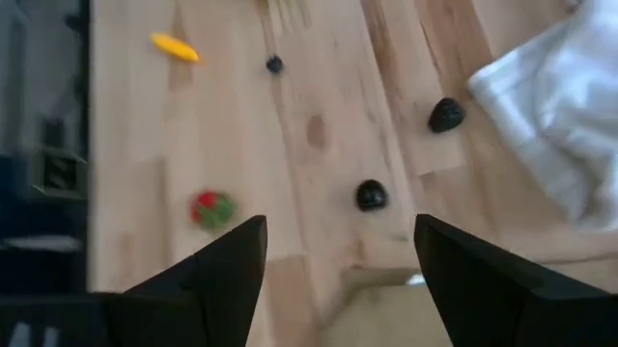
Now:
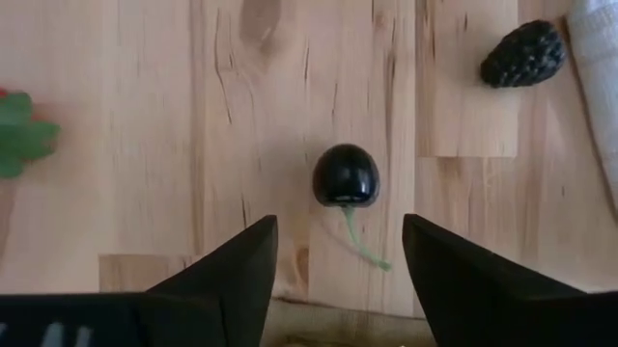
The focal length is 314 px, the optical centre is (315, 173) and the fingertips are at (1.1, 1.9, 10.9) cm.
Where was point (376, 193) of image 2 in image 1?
[387, 201]
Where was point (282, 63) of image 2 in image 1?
[329, 150]
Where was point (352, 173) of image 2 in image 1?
[371, 193]
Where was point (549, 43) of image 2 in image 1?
[449, 108]
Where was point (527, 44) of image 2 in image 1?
[440, 111]
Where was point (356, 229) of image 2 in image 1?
[383, 223]
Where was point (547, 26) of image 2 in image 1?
[445, 101]
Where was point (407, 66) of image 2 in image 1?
[392, 137]
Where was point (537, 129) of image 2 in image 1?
[471, 147]
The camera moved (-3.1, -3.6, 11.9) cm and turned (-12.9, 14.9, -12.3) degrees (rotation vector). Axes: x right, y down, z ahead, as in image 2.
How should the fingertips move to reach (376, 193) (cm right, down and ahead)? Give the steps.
Same point in image 1: (387, 201)
Lens distortion: small
With the camera's turn undone = (387, 201) rotated by (12.9, -14.9, 12.3) degrees = (305, 136)
Shift in x = 305 - 376 = -71 px
Pixels from centre = 305 - 315 = -10 px
Depth = (focal length * move right - pixels from centre * move ahead) / shift = (314 * (-3.1) - (-10) * 11.9) / (-71) = (-973.4 - (-119)) / (-71) = -854.4 / (-71) = 12.0 cm
Right of the camera = (x - centre x) * depth / focal length = (376 - 315) * 12.0 / 314 = 2.3 cm
Down from the camera = (y - centre y) * depth / focal length = (193 - 173) * 12.0 / 314 = 0.8 cm
From the fingertips = (right, down, depth) - fingertips = (2.3, 0.8, 12.0) - (1.1, 1.9, 10.9) = (1.2, -1.1, 1.1) cm
Between the fingers? maybe
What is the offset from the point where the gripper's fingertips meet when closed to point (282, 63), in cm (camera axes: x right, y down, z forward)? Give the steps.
Same point in image 1: (329, 150)
Lens distortion: small
With the camera's turn undone = (329, 150) rotated by (12.9, -14.9, 12.3) degrees = (258, 70)
Shift in x = 258 - 282 = -24 px
Pixels from centre = 258 - 315 = -57 px
Depth = (focal length * move right - pixels from centre * move ahead) / shift = (314 * (-3.1) - (-57) * 11.9) / (-24) = (-973.4 - (-678.3)) / (-24) = -295.1 / (-24) = 12.3 cm
Right of the camera = (x - centre x) * depth / focal length = (282 - 315) * 12.3 / 314 = -1.3 cm
Down from the camera = (y - centre y) * depth / focal length = (63 - 173) * 12.3 / 314 = -4.3 cm
From the fingertips = (right, down, depth) - fingertips = (-1.3, -4.3, 12.3) - (1.1, 1.9, 10.9) = (-2.4, -6.2, 1.4) cm
Between the fingers? no
